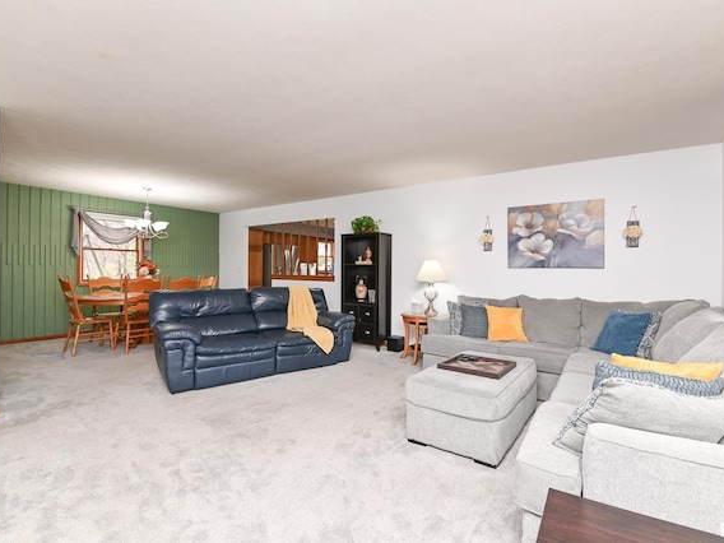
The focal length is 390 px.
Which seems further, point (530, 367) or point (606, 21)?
point (530, 367)

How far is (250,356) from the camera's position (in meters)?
4.04

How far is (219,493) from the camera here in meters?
2.00

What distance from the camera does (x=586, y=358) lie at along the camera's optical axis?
10.2ft

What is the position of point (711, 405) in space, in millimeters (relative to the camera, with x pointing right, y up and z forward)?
(1145, -439, 1237)

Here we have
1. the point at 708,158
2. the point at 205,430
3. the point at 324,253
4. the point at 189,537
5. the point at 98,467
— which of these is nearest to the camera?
the point at 189,537

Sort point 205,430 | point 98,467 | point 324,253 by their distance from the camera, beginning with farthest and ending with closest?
point 324,253
point 205,430
point 98,467

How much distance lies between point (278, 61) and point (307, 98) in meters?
0.50

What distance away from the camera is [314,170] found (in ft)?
15.7

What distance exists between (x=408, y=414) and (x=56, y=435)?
2.40 m

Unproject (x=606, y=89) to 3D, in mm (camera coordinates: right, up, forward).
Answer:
(1655, 1230, 2583)

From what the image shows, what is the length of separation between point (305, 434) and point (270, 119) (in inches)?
96.3

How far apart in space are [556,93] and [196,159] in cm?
363

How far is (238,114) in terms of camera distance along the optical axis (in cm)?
310

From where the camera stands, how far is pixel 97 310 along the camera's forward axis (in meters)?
6.55

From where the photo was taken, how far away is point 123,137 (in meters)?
3.68

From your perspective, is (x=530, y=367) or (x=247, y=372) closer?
(x=530, y=367)

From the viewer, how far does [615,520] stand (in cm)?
88

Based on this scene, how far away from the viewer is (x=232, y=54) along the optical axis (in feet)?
7.33

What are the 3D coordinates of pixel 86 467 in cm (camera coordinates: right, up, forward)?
(-158, -112, 228)

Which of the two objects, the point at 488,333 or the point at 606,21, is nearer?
the point at 606,21

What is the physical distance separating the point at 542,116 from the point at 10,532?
400 centimetres

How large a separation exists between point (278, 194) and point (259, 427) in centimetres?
423
